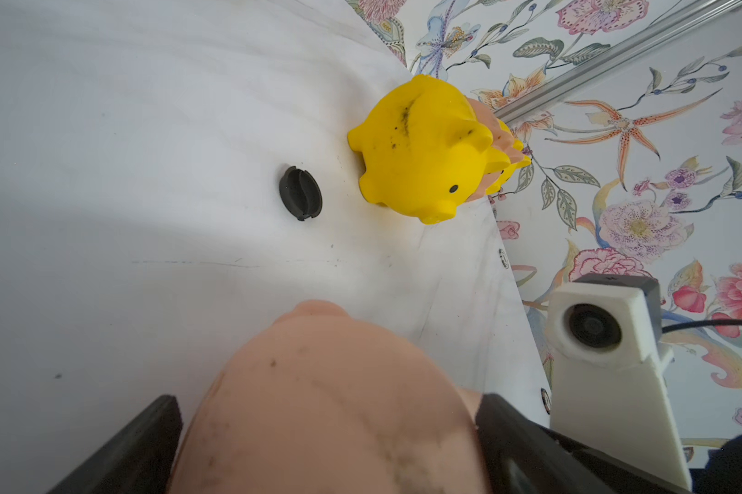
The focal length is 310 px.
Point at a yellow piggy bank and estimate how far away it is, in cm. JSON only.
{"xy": [426, 148], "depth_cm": 23.1}
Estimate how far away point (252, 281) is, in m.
0.164
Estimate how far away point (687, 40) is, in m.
0.583
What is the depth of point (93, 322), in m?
0.110
